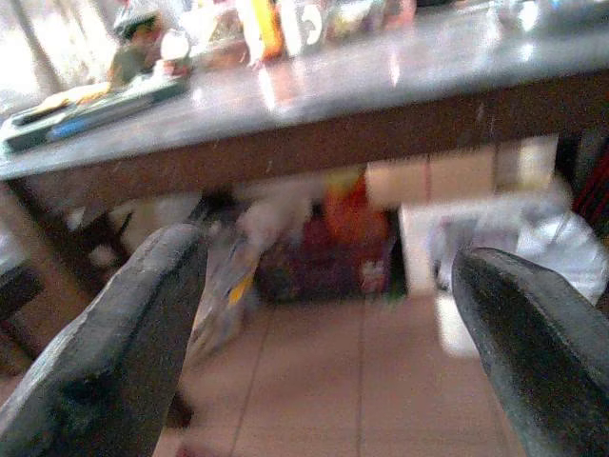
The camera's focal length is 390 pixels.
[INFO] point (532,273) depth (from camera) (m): 0.078
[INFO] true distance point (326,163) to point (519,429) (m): 0.384
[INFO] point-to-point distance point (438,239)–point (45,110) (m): 0.815
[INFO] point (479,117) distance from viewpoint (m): 0.394
